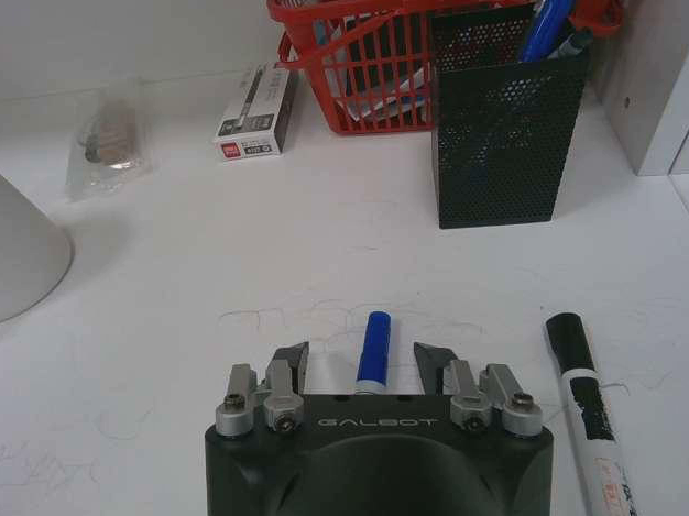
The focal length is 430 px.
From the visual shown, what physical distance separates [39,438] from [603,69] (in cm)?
47.0

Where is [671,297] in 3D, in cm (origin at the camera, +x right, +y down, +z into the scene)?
(17.6, 2.1, 22.9)

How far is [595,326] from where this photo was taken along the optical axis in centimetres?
22.7

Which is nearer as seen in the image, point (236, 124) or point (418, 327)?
point (418, 327)

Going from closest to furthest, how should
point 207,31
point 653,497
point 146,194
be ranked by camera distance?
point 653,497
point 146,194
point 207,31

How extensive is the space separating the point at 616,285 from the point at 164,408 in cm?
26.4

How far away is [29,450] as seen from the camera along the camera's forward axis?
238 millimetres

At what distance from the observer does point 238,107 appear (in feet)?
1.337

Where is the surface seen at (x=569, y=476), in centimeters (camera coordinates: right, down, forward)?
(9.7, 9.5, 18.4)

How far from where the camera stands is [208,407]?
0.236 metres

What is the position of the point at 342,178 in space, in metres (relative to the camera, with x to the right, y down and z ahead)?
(-0.001, -0.064, 0.346)

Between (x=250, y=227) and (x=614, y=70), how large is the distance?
0.299 m

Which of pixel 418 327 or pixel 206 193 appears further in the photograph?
pixel 206 193

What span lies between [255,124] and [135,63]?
0.862 ft

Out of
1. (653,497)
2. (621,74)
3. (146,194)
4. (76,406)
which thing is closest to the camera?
(653,497)

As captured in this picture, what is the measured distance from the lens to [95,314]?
296mm

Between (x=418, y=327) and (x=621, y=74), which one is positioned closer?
(x=418, y=327)

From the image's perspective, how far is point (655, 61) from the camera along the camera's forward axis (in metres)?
0.264

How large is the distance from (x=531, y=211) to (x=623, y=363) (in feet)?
0.342

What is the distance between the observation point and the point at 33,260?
30.3cm

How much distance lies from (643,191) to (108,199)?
16.65 inches

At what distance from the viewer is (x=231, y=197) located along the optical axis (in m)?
0.356

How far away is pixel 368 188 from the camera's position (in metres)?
0.332
